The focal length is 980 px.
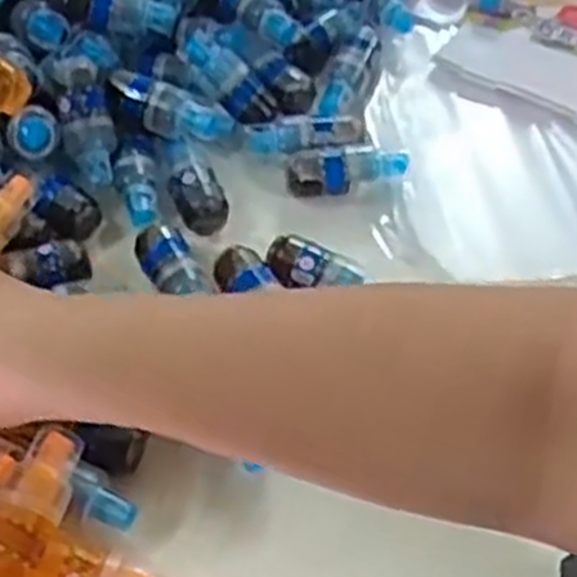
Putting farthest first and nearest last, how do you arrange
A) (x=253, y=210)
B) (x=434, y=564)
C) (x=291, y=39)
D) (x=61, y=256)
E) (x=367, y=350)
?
(x=291, y=39), (x=253, y=210), (x=61, y=256), (x=434, y=564), (x=367, y=350)

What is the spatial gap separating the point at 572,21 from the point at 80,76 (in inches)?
15.04

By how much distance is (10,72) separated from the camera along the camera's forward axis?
0.582m

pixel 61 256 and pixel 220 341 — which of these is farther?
pixel 61 256

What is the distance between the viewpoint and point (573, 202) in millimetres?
645

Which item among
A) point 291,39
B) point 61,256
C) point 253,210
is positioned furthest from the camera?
point 291,39

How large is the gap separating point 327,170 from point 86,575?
0.288 meters

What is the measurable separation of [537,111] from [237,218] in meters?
0.227

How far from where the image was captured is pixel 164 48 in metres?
0.664

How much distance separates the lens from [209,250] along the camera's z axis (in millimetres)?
602

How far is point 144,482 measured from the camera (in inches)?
19.36

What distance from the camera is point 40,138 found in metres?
0.576

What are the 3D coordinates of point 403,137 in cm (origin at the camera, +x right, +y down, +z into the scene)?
(7.8, -10.3, 66.7)

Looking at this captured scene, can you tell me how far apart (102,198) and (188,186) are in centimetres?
6.0

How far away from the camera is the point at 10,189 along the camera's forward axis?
55.3cm

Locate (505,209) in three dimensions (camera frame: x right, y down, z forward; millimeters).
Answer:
(142, -52, 645)

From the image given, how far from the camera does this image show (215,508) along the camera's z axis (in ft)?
1.614

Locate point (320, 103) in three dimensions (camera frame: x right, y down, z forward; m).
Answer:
(0.022, -0.129, 0.680)

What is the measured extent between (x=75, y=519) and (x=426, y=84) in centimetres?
40.3

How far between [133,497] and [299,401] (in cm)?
15.3

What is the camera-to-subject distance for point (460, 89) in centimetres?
70.4

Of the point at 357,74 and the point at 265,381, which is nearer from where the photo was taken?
the point at 265,381

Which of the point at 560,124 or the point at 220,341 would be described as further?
the point at 560,124
